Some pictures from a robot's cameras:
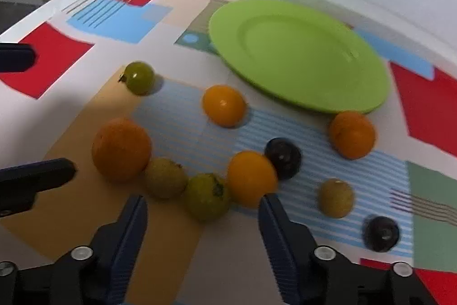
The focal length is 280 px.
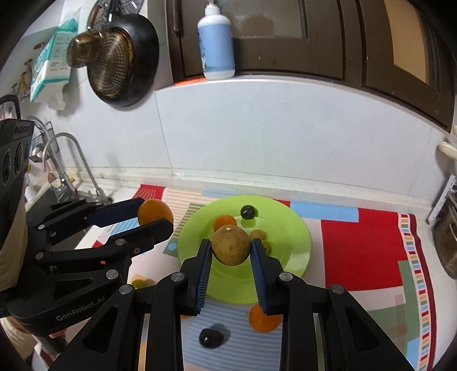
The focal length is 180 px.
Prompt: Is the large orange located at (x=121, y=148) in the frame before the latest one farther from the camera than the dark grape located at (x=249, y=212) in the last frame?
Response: Nope

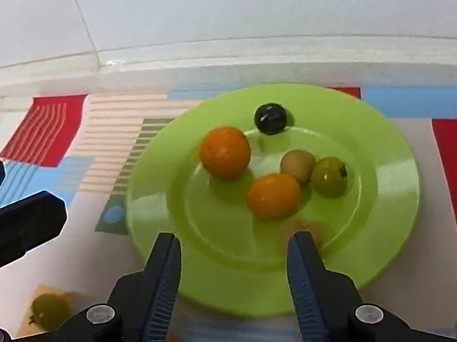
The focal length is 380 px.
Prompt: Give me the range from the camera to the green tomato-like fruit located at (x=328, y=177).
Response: 25.6 cm

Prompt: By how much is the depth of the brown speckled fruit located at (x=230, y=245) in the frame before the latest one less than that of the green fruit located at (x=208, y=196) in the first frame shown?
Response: 4.9 cm

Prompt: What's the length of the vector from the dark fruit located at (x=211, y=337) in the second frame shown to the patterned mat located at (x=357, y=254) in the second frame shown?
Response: 27.2 cm

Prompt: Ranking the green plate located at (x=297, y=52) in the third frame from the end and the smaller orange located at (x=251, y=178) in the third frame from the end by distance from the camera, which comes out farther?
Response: The green plate

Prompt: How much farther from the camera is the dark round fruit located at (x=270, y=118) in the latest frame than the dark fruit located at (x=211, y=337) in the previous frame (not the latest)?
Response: 15.9 cm

